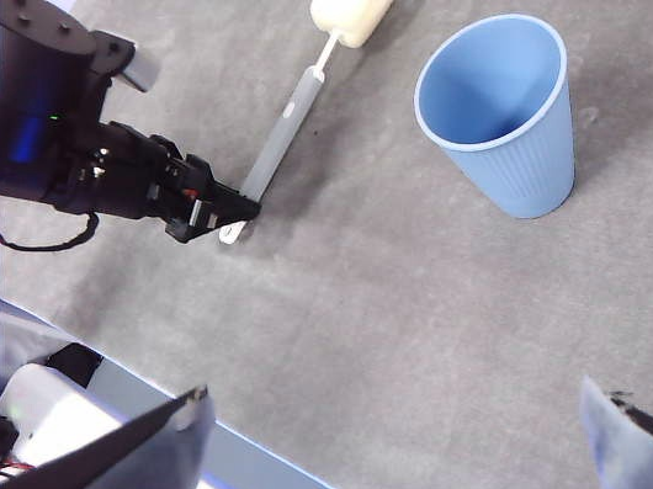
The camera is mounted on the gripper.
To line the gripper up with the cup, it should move 6 cm to the right and 6 cm up.
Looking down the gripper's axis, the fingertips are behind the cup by 26 cm.
